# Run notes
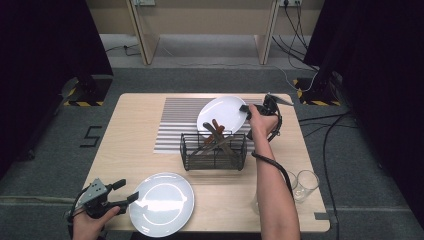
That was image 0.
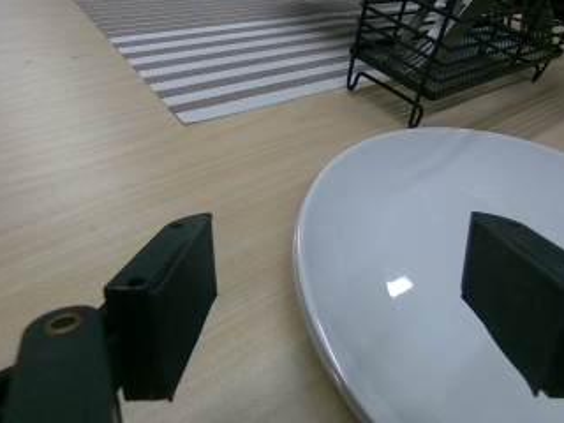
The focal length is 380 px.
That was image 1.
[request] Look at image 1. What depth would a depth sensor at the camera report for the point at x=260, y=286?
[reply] 0.161 m.
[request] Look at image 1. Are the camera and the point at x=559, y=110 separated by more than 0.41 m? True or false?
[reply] False.
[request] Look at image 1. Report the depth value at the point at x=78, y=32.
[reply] 0.332 m.
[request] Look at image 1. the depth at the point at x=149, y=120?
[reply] 0.244 m.
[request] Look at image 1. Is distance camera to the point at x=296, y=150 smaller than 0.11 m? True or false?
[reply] False.
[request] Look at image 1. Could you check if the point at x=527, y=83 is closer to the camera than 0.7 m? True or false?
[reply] True.
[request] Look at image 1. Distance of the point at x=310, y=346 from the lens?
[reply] 0.143 m.
